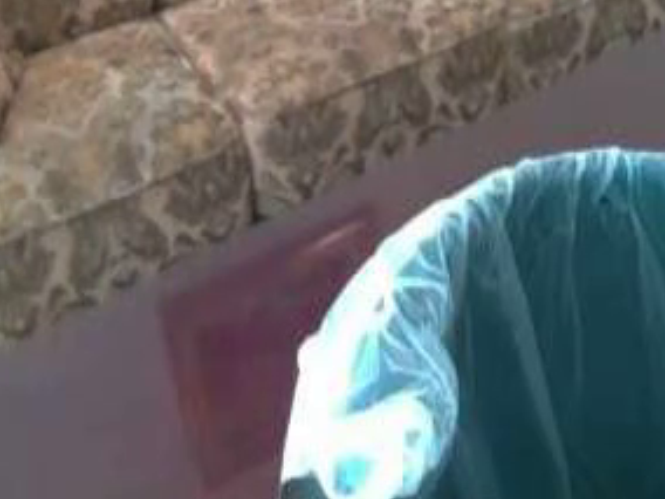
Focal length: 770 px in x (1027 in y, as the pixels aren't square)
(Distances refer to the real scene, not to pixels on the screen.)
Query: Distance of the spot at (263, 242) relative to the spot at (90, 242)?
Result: 467 millimetres.
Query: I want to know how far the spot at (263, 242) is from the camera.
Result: 966 millimetres.
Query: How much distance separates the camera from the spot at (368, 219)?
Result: 969 millimetres.
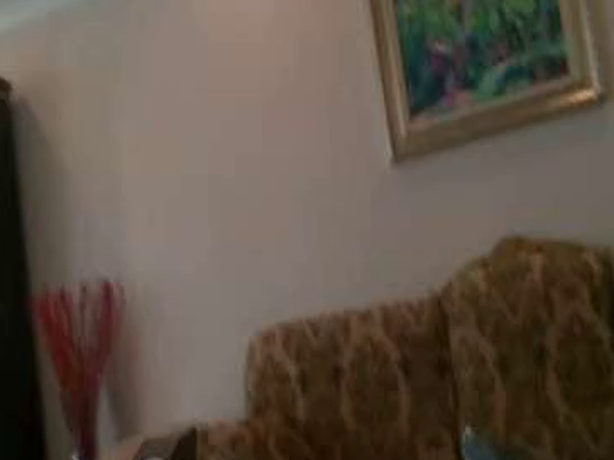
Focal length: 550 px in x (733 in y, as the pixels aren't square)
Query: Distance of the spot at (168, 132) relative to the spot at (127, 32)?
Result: 437 millimetres.
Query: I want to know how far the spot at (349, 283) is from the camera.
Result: 2272 millimetres.
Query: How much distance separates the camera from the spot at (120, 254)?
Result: 2558 millimetres.
